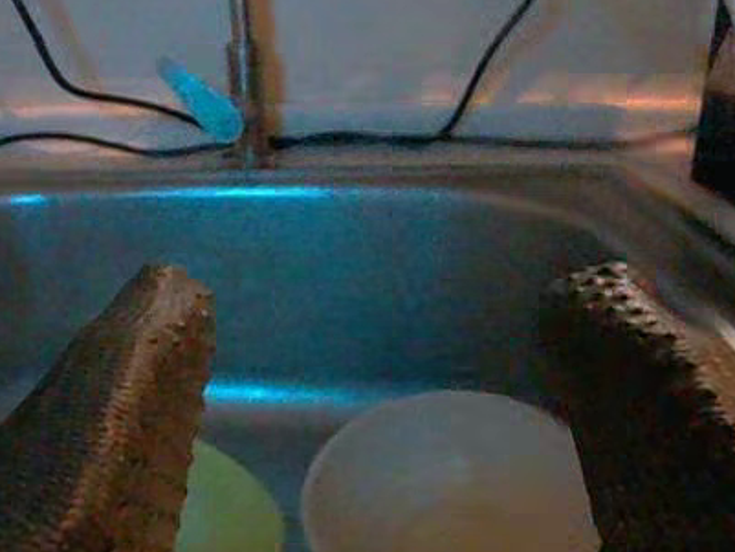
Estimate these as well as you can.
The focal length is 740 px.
1. The point at (186, 19) — depth, in cm? Answer in JSON.
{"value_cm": 52.9}
2. Please give distance of the point at (468, 30) from the point at (186, 19). In cm, please. Answer in JSON.
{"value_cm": 21.1}
3. Of the point at (468, 30) and the point at (596, 208), which sits deeper in the scene? Answer in JSON.
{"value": "point at (468, 30)"}
4. what is distance of the point at (109, 191) to the camera
In cm, please. Answer in JSON.
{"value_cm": 50.1}
